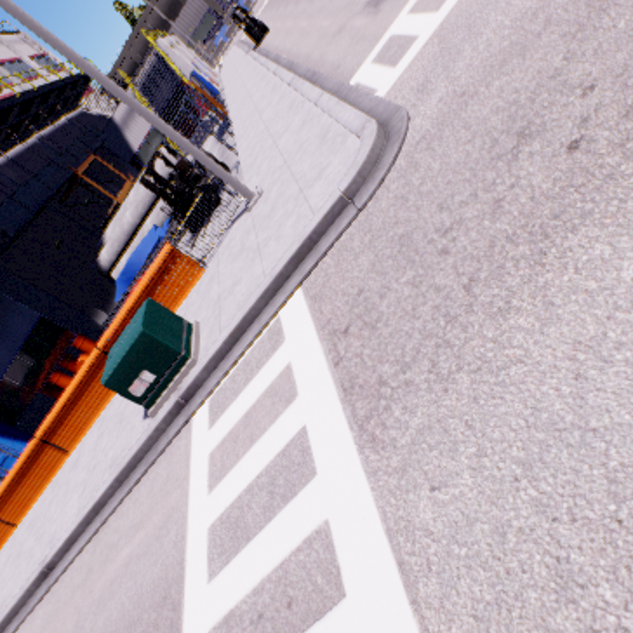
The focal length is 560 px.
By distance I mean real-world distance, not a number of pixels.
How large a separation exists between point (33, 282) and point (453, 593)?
21.0 meters

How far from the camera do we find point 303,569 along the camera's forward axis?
14.9 ft

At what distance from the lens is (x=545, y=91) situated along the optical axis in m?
5.98

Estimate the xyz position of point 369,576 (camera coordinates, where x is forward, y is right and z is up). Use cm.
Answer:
(390, 40, -194)

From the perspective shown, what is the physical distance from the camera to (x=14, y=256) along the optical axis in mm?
21758

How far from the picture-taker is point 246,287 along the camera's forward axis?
9712mm

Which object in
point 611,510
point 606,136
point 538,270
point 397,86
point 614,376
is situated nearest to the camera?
point 611,510

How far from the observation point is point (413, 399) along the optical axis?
15.6ft

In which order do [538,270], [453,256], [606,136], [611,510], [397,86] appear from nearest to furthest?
[611,510], [538,270], [606,136], [453,256], [397,86]

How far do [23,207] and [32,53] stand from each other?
34.4 m

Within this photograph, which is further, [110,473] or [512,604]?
[110,473]

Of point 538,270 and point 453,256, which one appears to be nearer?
point 538,270

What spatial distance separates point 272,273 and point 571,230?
16.9 feet

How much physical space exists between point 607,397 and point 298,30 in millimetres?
25079

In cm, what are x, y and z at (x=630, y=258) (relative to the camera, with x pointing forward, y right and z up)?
(382, 207, 35)

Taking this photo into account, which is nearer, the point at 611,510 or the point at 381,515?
the point at 611,510

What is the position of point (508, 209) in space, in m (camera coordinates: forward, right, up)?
(5.27, 1.73, 0.91)

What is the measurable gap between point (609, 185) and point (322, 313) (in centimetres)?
366

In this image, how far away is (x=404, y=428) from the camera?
15.1 feet

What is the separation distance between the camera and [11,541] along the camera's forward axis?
15.0m

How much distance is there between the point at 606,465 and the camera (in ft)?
9.97

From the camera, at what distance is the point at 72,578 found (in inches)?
376

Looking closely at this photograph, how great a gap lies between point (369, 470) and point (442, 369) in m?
1.05
